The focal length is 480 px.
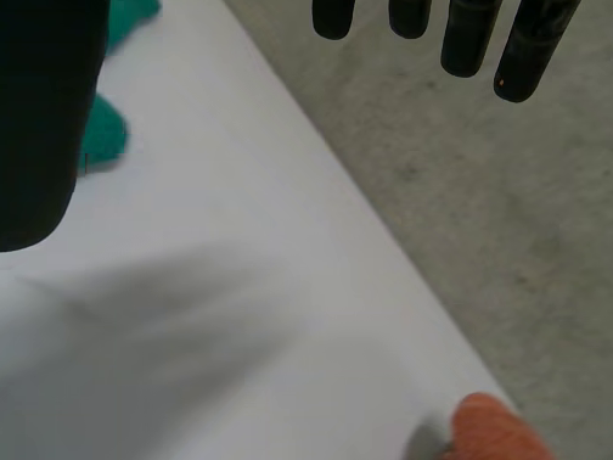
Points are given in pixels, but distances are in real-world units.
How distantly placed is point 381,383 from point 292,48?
51.8 centimetres

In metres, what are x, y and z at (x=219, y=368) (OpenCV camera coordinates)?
(-0.050, 0.079, 0.280)

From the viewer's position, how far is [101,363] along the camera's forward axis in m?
0.23

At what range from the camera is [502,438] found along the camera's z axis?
30.1 cm

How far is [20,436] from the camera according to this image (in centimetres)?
18.5

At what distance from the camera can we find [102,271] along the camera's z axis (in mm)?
259

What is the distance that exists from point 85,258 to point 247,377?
0.379ft

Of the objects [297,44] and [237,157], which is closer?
[237,157]

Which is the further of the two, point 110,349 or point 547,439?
point 547,439

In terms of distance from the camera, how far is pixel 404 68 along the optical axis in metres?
0.65

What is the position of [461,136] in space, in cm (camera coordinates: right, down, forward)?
(20.5, -12.4, 62.6)

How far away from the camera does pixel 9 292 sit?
8.41 inches

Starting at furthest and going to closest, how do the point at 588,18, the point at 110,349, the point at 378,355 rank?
the point at 588,18 → the point at 378,355 → the point at 110,349

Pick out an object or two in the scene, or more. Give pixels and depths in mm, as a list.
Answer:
- orange cloth (501, 455): 289 mm
- green cloth (113, 127): 301 mm

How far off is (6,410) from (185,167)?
0.23m

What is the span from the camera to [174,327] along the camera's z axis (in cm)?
27.3

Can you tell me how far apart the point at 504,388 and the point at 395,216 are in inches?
10.67

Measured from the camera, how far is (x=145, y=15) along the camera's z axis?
0.48m
